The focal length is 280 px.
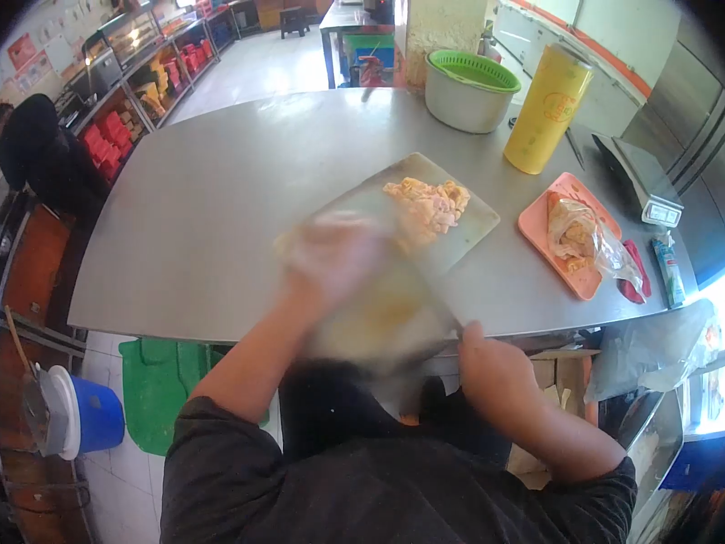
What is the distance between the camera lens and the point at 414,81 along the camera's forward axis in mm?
640

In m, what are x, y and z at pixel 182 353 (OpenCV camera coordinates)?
(-0.495, 0.218, 0.626)

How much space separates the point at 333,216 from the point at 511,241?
32.7 centimetres

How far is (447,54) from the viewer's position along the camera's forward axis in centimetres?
51.6

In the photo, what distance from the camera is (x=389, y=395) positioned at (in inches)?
42.13

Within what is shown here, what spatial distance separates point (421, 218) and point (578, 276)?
33.5 centimetres

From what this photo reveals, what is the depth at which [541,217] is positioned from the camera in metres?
0.47

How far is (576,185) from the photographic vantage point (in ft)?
1.69

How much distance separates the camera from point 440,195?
45.8cm

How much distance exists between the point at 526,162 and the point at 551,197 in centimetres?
9.5

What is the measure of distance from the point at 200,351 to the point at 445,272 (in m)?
0.65

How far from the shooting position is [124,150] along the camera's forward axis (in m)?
1.79

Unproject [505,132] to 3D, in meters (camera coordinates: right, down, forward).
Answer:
(0.371, -0.366, 0.590)

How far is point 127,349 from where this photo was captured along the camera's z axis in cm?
61.9

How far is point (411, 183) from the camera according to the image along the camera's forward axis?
475mm

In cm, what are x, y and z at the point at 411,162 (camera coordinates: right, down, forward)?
(9.9, -22.3, 52.9)
